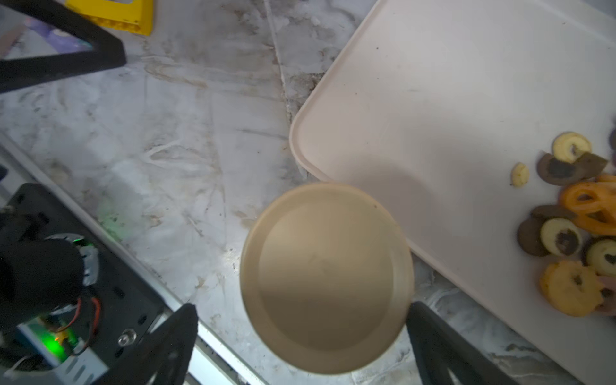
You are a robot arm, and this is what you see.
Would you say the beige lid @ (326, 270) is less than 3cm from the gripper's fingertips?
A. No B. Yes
B.
